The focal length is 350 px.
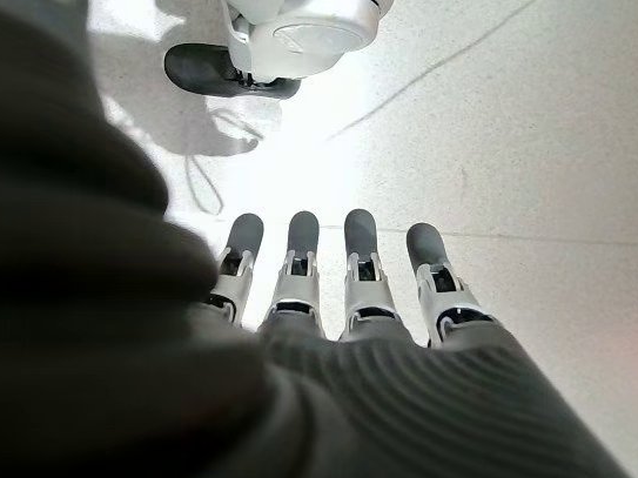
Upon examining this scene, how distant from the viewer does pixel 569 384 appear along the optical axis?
705 millimetres

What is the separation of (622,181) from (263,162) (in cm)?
65.4

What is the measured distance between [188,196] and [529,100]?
574mm

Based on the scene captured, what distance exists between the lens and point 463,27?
21.55 inches

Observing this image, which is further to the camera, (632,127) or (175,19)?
(632,127)

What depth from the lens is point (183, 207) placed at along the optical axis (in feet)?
1.640

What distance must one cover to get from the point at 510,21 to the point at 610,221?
1.321 ft

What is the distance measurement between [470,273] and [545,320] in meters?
0.190

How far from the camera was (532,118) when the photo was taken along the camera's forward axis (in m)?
0.599

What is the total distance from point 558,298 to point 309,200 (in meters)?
0.502

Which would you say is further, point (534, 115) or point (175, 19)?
point (534, 115)

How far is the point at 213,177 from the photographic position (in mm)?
499

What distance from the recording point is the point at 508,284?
0.636 metres

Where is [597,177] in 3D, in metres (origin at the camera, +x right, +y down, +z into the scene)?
(0.498, -0.110, 0.646)

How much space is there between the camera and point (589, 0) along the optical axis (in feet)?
1.990

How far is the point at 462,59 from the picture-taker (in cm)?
55.3

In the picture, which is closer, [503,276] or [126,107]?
[126,107]

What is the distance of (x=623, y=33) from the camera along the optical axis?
0.635 metres

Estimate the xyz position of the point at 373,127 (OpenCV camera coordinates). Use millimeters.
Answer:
(82, -171, 535)

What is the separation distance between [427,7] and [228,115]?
1.130 feet

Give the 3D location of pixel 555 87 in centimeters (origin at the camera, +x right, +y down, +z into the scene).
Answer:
(39.9, -25.7, 60.3)
